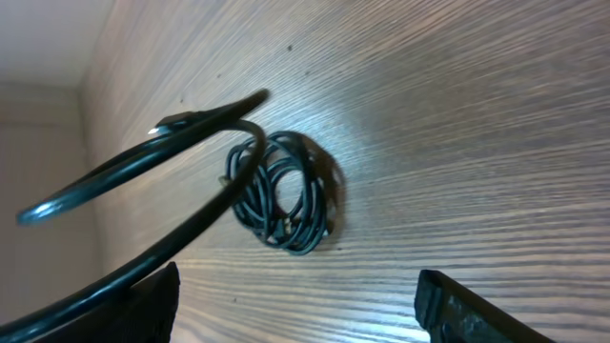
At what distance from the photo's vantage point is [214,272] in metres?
0.408

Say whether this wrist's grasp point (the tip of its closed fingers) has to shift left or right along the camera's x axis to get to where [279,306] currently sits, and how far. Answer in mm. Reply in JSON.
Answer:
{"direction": "left", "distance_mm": 23}

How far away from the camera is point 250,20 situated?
1.053 ft

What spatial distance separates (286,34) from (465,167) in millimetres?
196

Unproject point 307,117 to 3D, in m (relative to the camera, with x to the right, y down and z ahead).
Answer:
(0.005, -0.047, 0.275)

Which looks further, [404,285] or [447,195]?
[404,285]

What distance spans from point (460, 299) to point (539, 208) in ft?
0.418

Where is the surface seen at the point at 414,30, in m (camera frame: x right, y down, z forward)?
(0.074, -0.093, 0.203)

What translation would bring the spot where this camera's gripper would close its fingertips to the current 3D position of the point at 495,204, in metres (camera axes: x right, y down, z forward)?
(0.112, -0.015, 0.083)

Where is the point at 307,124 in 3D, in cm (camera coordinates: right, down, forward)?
(0.5, -4.1, 27.6)

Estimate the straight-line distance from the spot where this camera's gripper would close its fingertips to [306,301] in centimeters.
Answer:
21.7

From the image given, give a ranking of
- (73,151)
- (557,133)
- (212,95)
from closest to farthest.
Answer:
(557,133) → (212,95) → (73,151)

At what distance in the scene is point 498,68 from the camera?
0.172 metres

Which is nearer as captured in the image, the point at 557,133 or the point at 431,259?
the point at 557,133

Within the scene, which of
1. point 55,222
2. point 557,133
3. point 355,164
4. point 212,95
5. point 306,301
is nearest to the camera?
point 557,133

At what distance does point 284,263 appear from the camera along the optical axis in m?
0.310

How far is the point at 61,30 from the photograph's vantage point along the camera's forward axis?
25.95 inches

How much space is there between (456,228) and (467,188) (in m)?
0.027

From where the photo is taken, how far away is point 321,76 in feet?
0.855

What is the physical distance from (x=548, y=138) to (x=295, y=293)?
0.785 feet

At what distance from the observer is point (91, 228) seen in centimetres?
85.2

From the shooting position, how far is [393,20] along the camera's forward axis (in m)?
0.213

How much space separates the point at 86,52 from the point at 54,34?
84mm

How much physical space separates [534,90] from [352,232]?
5.98 inches

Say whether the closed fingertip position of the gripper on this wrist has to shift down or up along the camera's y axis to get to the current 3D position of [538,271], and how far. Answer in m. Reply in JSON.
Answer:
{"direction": "down", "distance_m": 0.020}

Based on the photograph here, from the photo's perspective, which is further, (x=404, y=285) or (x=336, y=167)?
(x=336, y=167)

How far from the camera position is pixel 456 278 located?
19.6cm
